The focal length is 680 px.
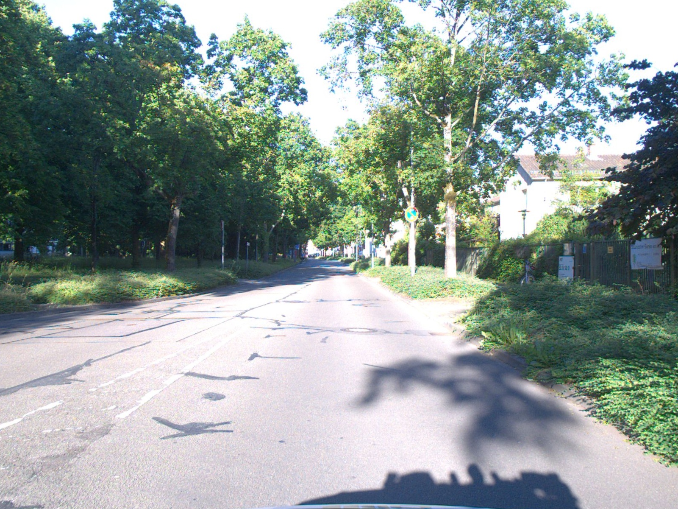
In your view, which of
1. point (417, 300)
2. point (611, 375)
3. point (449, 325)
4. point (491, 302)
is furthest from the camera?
point (417, 300)

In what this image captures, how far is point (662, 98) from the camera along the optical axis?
48.8ft

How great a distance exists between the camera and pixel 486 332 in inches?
448

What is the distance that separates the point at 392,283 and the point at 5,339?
19402 mm

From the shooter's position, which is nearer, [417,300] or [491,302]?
[491,302]

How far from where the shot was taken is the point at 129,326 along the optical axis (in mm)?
14480

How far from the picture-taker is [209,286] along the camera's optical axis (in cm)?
3009

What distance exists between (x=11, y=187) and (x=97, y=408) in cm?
2709

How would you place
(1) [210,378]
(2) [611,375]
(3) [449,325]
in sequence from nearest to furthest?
1. (2) [611,375]
2. (1) [210,378]
3. (3) [449,325]

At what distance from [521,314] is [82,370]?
749cm

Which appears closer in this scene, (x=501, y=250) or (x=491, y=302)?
(x=491, y=302)

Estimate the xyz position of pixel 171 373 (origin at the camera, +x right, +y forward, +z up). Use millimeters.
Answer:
(-2102, 8612, -1422)

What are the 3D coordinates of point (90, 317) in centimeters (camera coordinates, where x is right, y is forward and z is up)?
(-629, 1737, -153)

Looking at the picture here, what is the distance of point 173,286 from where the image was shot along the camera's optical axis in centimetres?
2603

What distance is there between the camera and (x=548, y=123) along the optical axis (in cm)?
2320

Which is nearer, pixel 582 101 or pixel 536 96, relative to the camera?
pixel 582 101

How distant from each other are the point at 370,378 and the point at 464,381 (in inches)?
47.5

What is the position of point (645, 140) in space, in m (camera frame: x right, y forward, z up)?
(6.18, 13.78, 2.19)

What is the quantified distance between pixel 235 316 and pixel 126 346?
17.2ft

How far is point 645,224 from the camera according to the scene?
15.1 meters

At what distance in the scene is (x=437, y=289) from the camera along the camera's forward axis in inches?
889

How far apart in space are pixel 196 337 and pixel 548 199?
37.4 metres

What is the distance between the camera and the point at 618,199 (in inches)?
605
